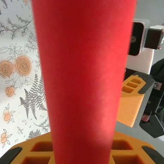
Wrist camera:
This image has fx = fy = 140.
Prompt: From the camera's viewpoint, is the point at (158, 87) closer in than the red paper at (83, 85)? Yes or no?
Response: No.

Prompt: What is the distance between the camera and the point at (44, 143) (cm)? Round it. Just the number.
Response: 7

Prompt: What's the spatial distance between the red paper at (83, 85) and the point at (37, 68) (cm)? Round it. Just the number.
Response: 28

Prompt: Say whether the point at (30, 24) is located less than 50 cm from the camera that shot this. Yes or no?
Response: Yes.

